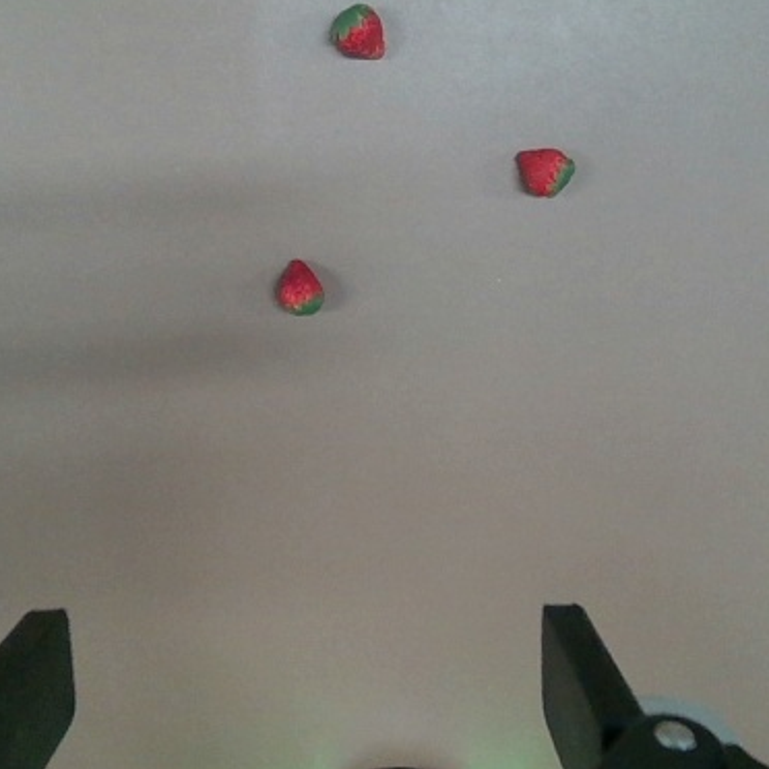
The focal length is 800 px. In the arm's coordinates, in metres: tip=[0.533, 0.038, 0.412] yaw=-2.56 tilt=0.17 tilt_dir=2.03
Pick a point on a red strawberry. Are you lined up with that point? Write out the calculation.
Red strawberry: at (358, 29)
Going straight down, the gripper lands at: (351, 246)
Gap right in the image ≈ 0.009 m
Gap up in the image ≈ 0.143 m
Image right, in the arm's axes = (cos(yaw), sin(yaw)) = (cos(-2.56), sin(-2.56)) = (-0.836, -0.549)
Image up, in the arm's axes = (-sin(yaw), cos(yaw)) = (0.549, -0.836)
Move = gap right * image right + gap up * image up = 0.009 * (-0.836, -0.549) + 0.143 * (0.549, -0.836) = (0.071, -0.124) m
New position = tip + move = (0.533, 0.038) + (0.071, -0.124) = (0.604, -0.086) m
Length of the move = sqrt(0.071^2 + (-0.124)^2) = 0.143 m
Lined up (within 0.02 m)? 0.143 >= 0.02, so no
